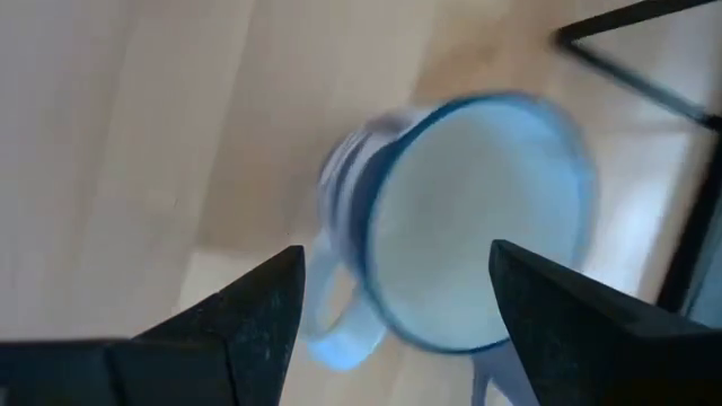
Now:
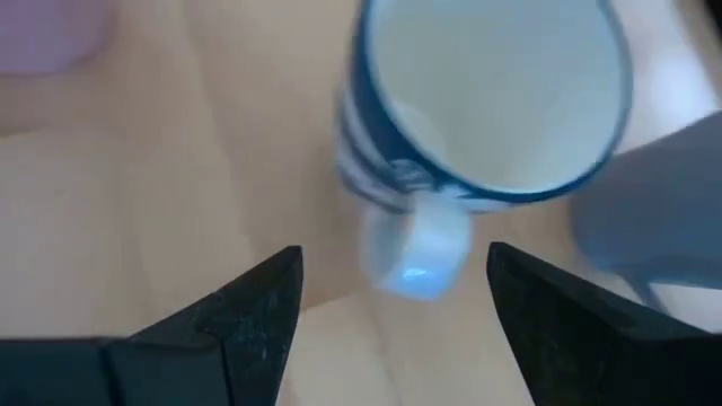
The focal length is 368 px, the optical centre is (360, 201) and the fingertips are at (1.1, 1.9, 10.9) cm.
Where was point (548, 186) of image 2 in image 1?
[455, 344]
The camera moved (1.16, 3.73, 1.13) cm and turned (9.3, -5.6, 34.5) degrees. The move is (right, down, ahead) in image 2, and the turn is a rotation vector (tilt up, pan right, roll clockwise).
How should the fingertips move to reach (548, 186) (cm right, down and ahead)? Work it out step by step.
Match in image 1: (455, 344)
Lens distortion: small
Corrected for the turn = (455, 344) rotated by (-9.3, 5.6, -34.5) degrees = (591, 320)
Parallax in y = 320 − 186 = 134 px
Pixels from centre = 320 − 201 = 119 px
Depth = (focal length × move down − pixels from centre × move ahead) / parallax = (368 × 3.73 − 119 × 1.13) / 134 = (1372.64 − 134.47) / 134 = 1238.17 / 134 = 9.2 cm
Right of the camera = (x − centre x) × depth / focal length = (548 − 360) × 9.2 / 368 = 4.7 cm
Down from the camera = (y − centre y) × depth / focal length = (186 − 201) × 9.2 / 368 = -0.4 cm
Offset = (right, down, depth) − fingertips = (4.7, -0.4, 9.2) − (1.1, 1.9, 10.9) = (3.6, -2.3, -1.7) cm
Between the fingers? no
